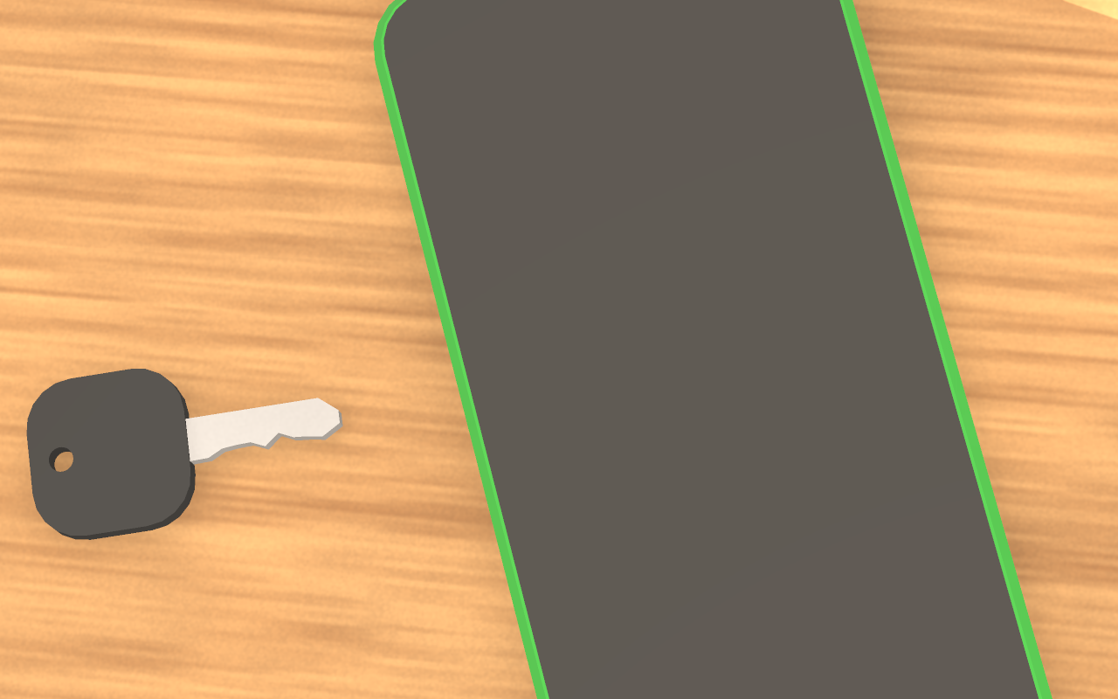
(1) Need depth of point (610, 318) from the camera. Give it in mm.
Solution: 683
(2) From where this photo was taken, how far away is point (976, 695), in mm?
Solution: 662
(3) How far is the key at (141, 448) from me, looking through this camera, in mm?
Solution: 694
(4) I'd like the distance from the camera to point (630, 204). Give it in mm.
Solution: 687
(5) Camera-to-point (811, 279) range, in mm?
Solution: 680
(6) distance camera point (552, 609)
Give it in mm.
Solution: 674
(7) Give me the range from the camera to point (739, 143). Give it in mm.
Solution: 687
